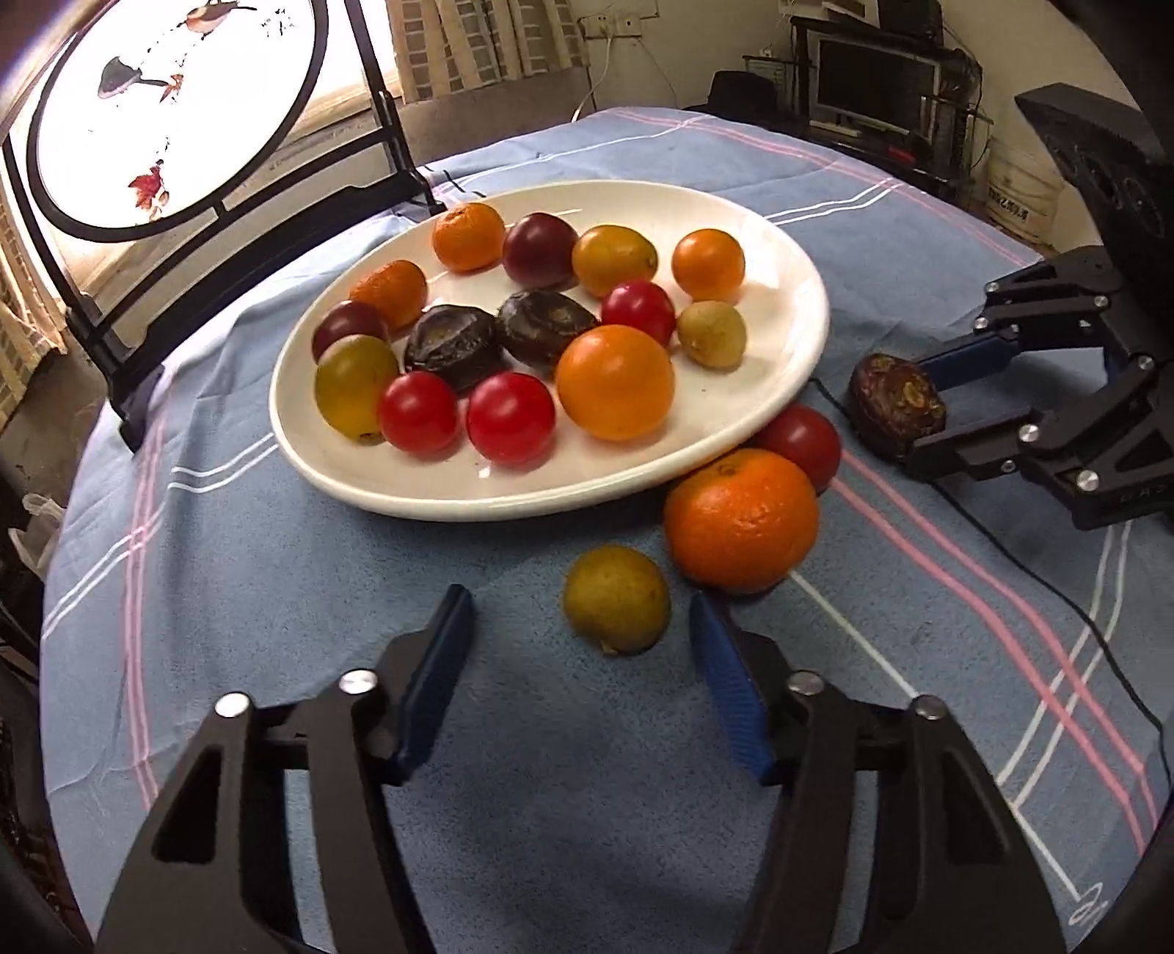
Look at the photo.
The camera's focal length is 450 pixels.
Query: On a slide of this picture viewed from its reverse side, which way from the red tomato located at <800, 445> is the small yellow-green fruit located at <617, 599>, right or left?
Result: Right.
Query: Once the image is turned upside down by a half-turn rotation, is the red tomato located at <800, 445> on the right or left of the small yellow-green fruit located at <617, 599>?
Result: Left.
